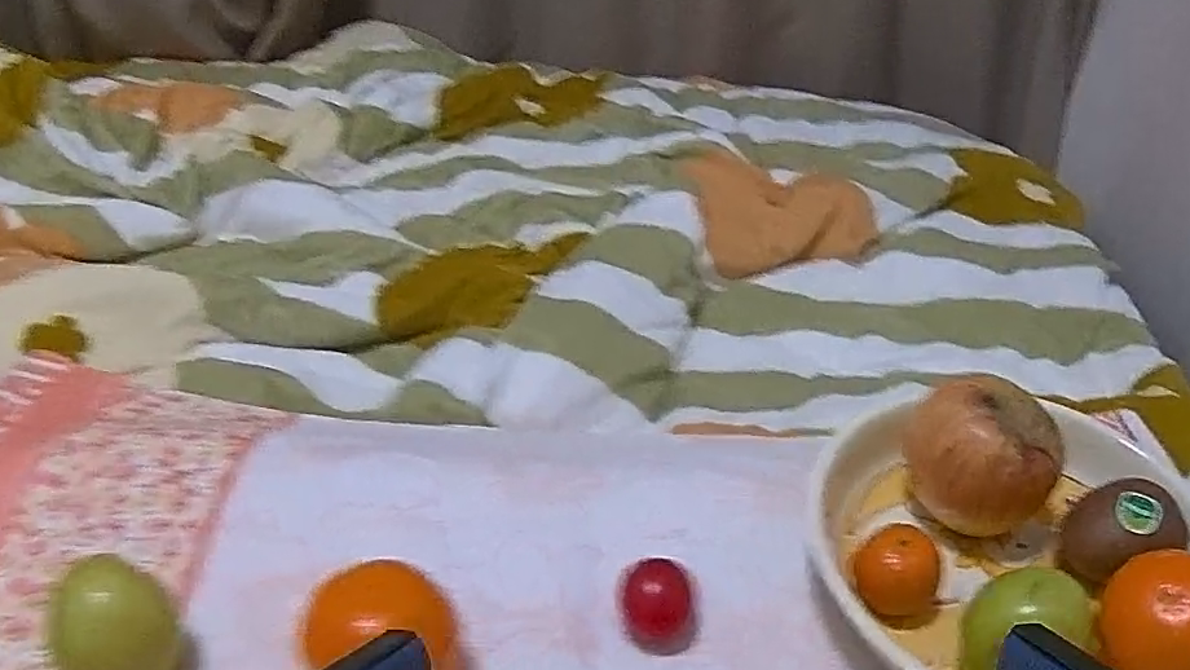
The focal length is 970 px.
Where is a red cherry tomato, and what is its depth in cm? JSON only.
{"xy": [657, 600], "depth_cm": 36.1}
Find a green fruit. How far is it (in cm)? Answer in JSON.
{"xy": [111, 629], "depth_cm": 28.7}
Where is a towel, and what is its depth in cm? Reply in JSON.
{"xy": [521, 530], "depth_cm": 40.6}
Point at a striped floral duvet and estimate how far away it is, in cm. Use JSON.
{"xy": [454, 243], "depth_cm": 93.1}
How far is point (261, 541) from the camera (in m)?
0.380
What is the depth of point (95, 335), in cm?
71.7
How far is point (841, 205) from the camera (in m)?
1.028
